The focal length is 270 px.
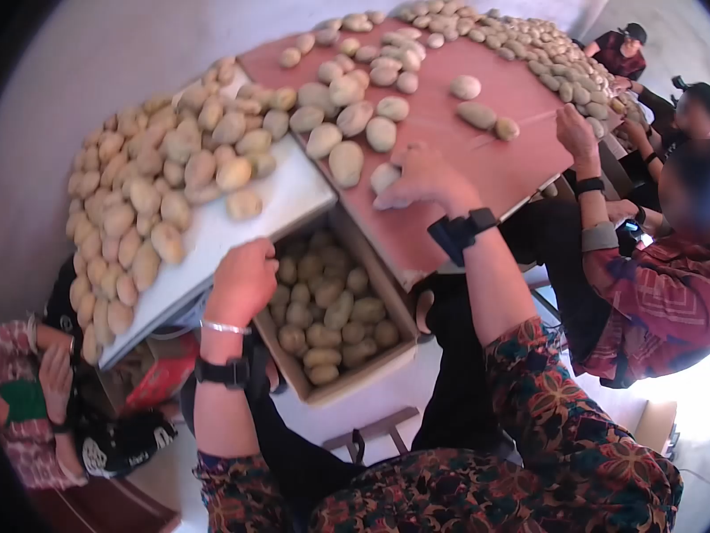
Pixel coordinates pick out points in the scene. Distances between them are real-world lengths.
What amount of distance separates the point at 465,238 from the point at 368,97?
0.38 metres

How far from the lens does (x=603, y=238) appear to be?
0.32 metres

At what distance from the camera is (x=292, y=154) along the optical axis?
0.45 meters

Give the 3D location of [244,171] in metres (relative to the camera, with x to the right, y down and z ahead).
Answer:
(-0.176, -0.148, 0.386)

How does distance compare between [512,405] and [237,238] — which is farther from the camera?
[237,238]

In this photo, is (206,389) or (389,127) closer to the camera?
(206,389)

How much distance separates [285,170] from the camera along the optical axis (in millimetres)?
441

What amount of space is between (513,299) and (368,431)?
0.62 meters

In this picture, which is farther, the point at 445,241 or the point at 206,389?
the point at 445,241

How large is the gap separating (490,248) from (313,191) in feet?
0.94

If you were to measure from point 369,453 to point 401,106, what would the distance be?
0.80 metres

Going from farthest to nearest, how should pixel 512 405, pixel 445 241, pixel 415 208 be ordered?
pixel 415 208 → pixel 445 241 → pixel 512 405

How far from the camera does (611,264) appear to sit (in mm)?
303

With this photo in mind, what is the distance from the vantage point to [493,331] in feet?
0.88

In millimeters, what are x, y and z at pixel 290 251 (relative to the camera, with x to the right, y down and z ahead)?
(-175, -40, 722)

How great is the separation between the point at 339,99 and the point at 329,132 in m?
0.07

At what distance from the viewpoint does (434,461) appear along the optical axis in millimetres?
249

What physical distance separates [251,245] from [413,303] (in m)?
0.52

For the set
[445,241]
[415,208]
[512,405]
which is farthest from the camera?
[415,208]

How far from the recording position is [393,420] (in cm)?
68.3

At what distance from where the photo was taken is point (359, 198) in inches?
17.24

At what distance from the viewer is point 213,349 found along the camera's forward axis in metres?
0.24

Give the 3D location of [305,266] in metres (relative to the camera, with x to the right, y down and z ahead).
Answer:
(-0.127, -0.001, 0.697)
